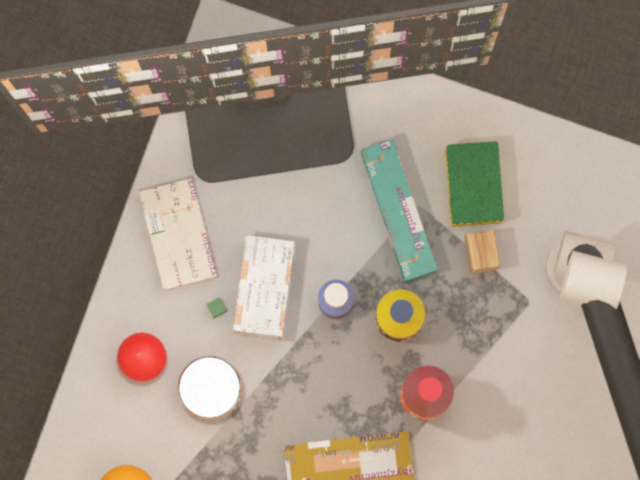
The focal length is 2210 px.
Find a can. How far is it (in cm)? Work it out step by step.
Location: (210, 388)
Endpoints: (178, 388), (241, 388)
Apparent size = 241 - 178 = 63 px
Actual size ~ 8.4 cm
Depth = focal length * actual size / apparent size = 2210 * 8.4 / 63 = 294.7 cm
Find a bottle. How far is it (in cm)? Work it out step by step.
Location: (426, 393)
Endpoints: (408, 375), (444, 411)
Apparent size = sqrt((444 - 408)**2 + (411 - 375)**2) = 51 px
Actual size ~ 6.5 cm
Depth = focal length * actual size / apparent size = 2210 * 6.5 / 51 = 281.7 cm
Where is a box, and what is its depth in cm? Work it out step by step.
Location: (178, 234)
Endpoints: (165, 185), (190, 284)
Apparent size = sqrt((190 - 165)**2 + (284 - 185)**2) = 102 px
Actual size ~ 13.8 cm
Depth = focal length * actual size / apparent size = 2210 * 13.8 / 102 = 299.0 cm
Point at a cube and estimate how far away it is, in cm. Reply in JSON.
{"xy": [216, 307], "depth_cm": 295.1}
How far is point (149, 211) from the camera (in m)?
2.962
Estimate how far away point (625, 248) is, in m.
2.977
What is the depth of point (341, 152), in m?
2.985
